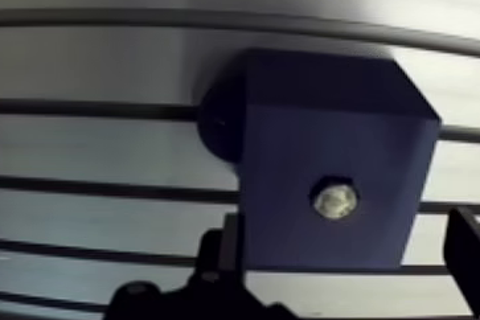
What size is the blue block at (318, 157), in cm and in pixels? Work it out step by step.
Physical size ≈ 9.8 cm
Edges: (318, 53), (318, 267)
Apparent size = 267 - 53 = 214 px
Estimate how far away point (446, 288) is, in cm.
32.8
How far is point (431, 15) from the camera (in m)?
0.231
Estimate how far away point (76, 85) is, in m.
0.247
